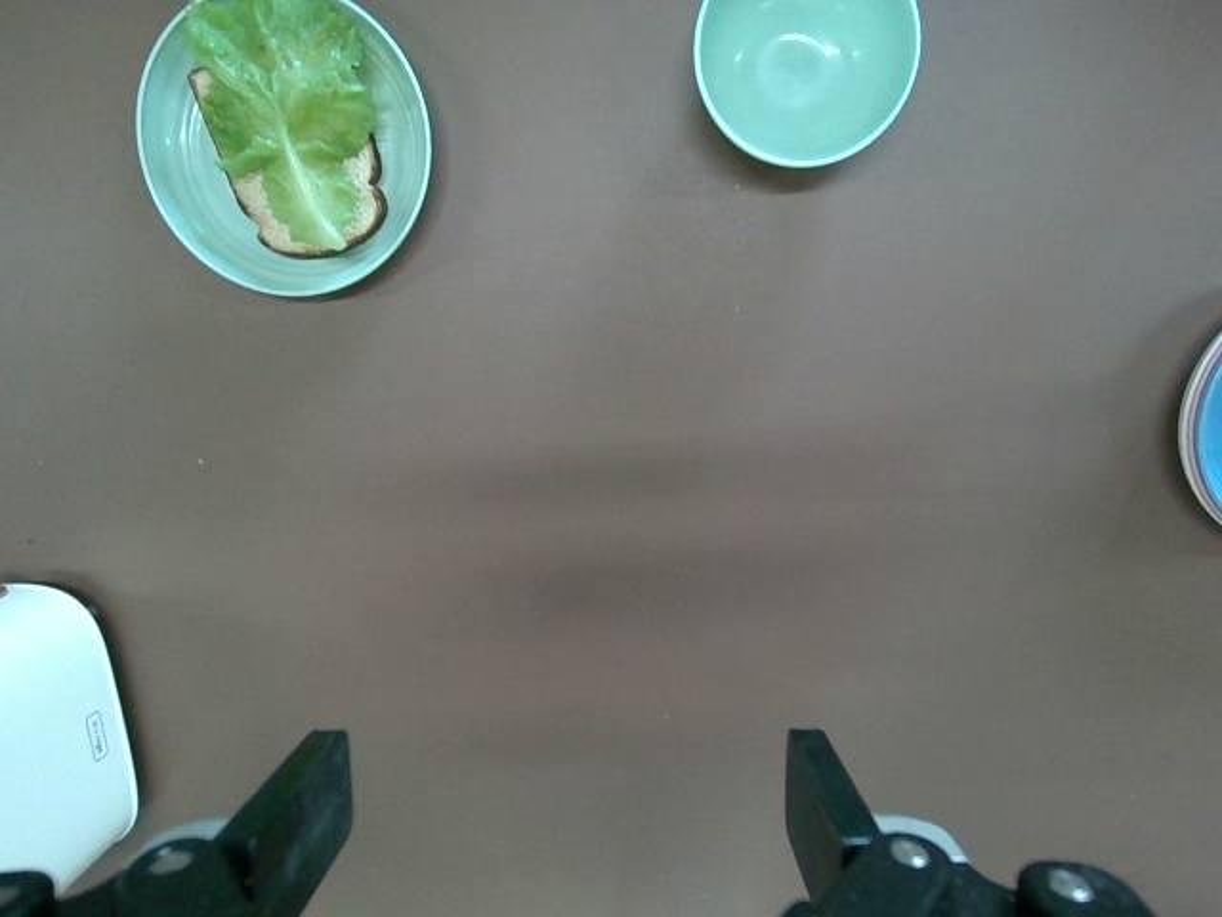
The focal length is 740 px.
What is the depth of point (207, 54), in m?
0.473
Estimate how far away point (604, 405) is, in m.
0.539
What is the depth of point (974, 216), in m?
0.503
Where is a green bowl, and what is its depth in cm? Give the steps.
Position in the image: (804, 81)
Endpoints: (697, 84), (911, 84)
Apparent size = 911 - 697 = 214 px
True size: about 13.3 cm
Depth = focal length * true size / apparent size = 740 * 13.3 / 214 = 46.0 cm
